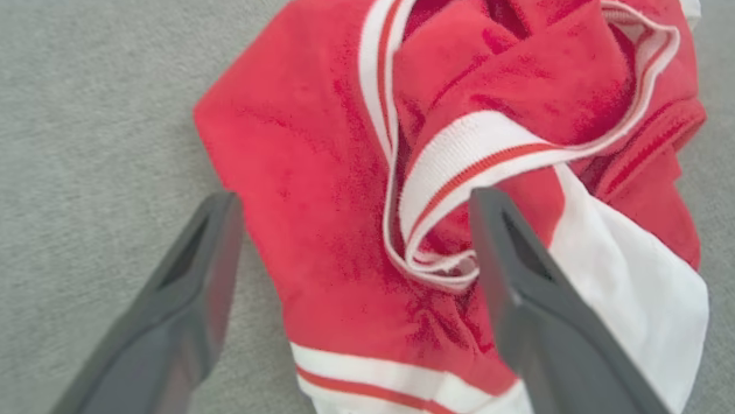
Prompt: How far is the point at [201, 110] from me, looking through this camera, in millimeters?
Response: 219 mm

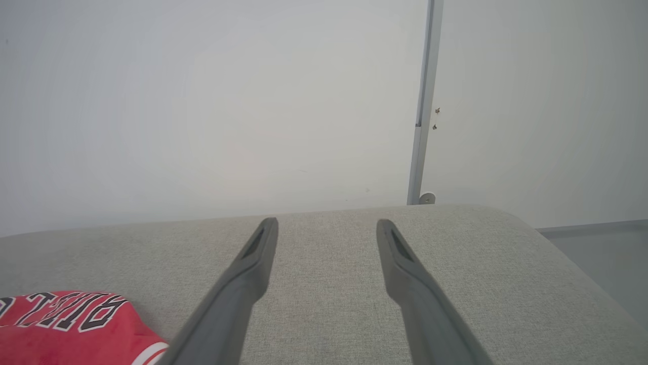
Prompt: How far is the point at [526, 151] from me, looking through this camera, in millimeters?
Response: 635 mm

